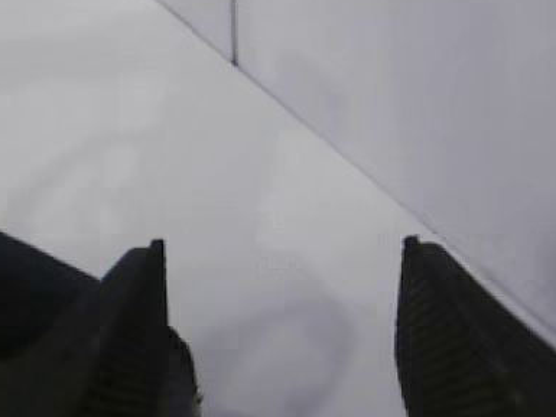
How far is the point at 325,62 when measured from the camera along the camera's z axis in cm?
45.5

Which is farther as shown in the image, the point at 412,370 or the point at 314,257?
the point at 314,257

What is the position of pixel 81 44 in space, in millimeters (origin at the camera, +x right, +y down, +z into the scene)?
(-163, -136, 581)

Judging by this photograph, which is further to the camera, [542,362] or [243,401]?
[243,401]

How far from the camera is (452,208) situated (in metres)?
0.414

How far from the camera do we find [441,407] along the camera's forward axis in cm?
9.9

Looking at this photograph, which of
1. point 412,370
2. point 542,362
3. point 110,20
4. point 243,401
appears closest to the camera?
point 542,362

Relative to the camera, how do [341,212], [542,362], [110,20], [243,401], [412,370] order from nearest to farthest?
[542,362] < [412,370] < [243,401] < [341,212] < [110,20]

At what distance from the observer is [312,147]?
49.7cm

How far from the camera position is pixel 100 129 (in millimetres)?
503

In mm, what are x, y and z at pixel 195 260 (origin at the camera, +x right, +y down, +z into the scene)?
(-48, 30, 421)

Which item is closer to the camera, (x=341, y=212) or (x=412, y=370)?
(x=412, y=370)

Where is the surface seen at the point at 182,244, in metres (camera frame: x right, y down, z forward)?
(-0.057, 0.021, 0.429)

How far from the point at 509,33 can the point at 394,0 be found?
0.251 ft

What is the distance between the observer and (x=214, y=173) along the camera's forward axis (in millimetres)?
475

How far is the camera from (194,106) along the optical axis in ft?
1.725

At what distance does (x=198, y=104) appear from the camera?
0.527 meters

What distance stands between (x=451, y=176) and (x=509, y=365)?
13.00 inches

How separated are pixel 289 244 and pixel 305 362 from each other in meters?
0.081

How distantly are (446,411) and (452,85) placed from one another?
294mm

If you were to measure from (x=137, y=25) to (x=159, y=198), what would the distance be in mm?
217

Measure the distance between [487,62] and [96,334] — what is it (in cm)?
29.2

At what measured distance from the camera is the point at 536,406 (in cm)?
7.4
